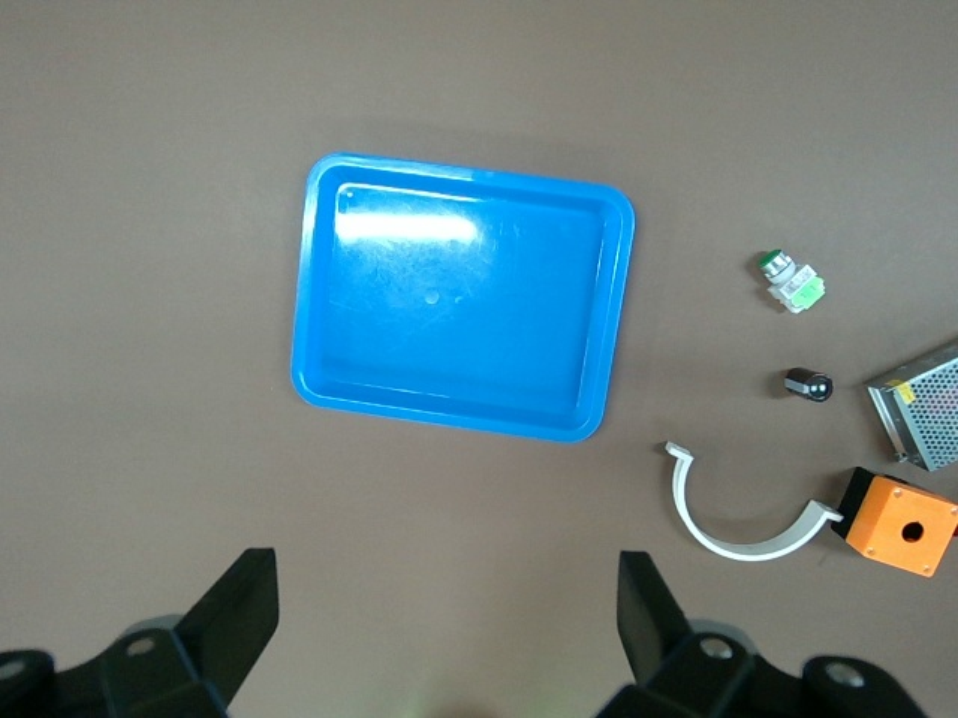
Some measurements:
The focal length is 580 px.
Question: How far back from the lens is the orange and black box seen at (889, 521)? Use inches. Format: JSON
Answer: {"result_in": 22.3}

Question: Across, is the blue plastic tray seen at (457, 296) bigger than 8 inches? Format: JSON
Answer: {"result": true}

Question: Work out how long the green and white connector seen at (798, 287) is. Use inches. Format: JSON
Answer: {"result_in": 2.7}

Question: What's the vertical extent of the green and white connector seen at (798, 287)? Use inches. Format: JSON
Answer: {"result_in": 1.2}

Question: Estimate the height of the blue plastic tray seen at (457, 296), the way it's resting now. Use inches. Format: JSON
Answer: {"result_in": 1.1}

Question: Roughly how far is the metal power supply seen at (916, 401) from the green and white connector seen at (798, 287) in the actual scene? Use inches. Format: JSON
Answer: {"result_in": 6.5}

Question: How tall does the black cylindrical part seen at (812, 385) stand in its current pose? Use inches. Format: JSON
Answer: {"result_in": 2.1}

